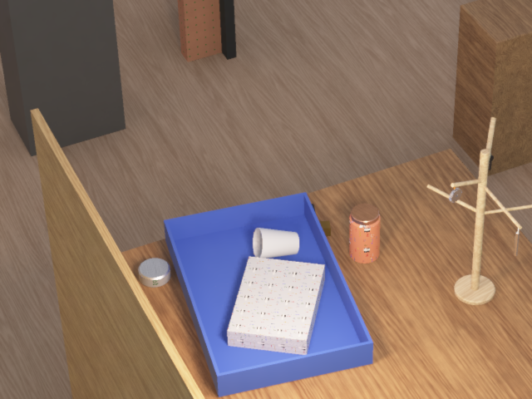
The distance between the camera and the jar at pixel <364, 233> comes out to 4.55 metres.
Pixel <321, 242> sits 4.63 metres from the camera.
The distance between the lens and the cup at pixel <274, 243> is 4.56 metres.
